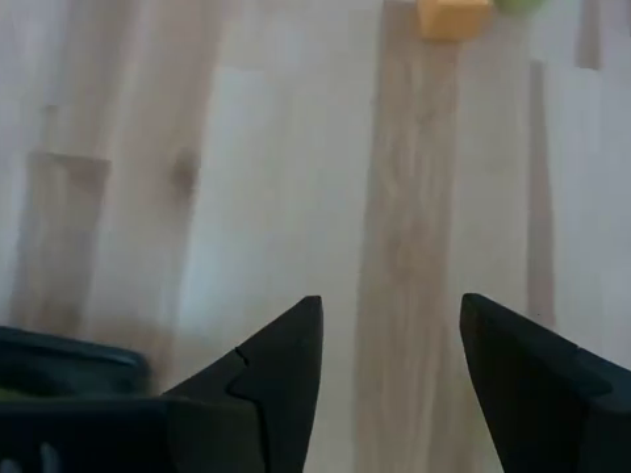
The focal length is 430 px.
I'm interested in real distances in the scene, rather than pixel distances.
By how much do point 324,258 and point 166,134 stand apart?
0.104 meters

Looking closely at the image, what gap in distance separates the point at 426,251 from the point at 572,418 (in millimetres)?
166

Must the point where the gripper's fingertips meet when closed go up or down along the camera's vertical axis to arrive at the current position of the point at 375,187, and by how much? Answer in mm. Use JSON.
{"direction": "up", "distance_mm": 46}

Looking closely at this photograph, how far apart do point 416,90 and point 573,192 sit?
106mm

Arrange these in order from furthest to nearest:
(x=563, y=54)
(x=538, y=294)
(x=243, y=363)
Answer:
1. (x=563, y=54)
2. (x=538, y=294)
3. (x=243, y=363)

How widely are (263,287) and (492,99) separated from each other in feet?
0.542

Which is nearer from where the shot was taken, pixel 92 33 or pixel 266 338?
pixel 266 338

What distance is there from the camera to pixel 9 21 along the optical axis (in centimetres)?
23.6

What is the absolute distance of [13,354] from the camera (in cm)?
20.3

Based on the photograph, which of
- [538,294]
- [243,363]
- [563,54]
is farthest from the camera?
[563,54]

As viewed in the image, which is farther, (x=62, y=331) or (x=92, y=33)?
(x=92, y=33)

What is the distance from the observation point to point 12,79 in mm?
231

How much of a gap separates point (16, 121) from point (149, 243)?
0.303 ft

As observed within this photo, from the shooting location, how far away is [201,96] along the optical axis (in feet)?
0.761

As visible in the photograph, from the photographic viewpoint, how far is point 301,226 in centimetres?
22.2

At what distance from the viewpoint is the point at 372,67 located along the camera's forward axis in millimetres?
237

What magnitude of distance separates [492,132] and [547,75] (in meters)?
0.052

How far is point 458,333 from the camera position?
8.44 inches

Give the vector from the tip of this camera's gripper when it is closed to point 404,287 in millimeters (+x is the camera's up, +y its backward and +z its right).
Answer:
(-6, -110, 27)

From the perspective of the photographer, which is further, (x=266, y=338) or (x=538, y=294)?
(x=538, y=294)

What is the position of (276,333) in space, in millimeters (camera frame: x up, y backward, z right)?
(-19, -83, -7)

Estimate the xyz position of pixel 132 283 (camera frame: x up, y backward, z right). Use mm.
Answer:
(-23, -216, -89)

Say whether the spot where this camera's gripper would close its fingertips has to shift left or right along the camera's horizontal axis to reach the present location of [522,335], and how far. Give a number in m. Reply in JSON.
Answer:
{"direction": "right", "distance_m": 0.019}

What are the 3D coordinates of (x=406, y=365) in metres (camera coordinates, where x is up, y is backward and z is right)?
(-0.066, -0.211, 0.046)

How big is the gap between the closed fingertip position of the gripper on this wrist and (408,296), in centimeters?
11.3

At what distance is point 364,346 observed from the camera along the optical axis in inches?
8.38

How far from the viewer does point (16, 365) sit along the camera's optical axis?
20.5 centimetres
